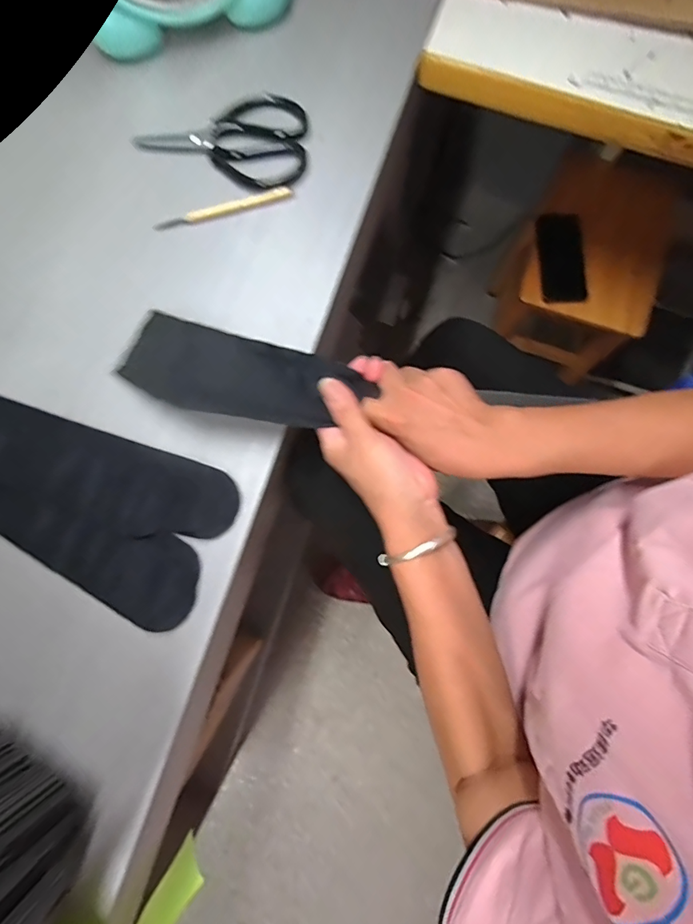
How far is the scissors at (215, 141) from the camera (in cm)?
47.7
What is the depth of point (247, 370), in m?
0.36
